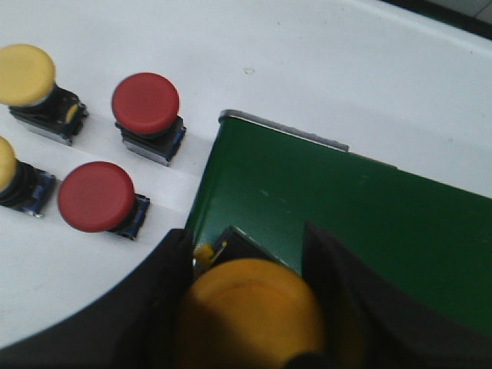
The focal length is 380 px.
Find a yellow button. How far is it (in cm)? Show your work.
Location: (26, 67)
Opposite edges: (27, 44), (27, 104)
Size in the image = 104 - 44 = 60 px
Physical size ≈ 3.5 cm
Depth = focal length × physical size / size in the image = 380 × 3.5 / 60 = 22.2 cm
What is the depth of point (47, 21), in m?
0.304
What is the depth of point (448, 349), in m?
0.062
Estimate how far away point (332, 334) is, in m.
0.098
